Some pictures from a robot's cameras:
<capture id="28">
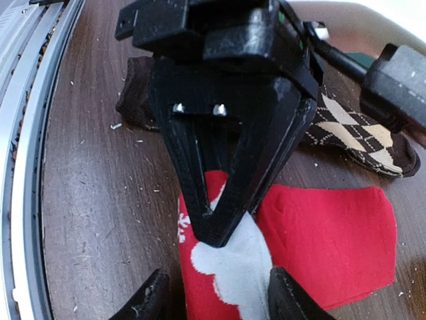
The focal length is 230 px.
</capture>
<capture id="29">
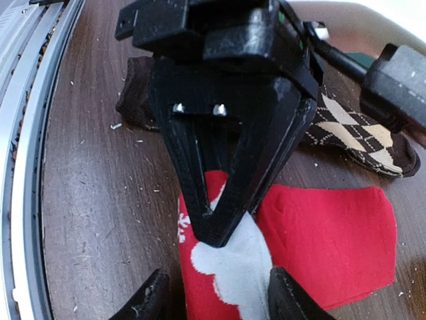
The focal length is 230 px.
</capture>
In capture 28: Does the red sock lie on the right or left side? right
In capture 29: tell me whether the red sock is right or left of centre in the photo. right
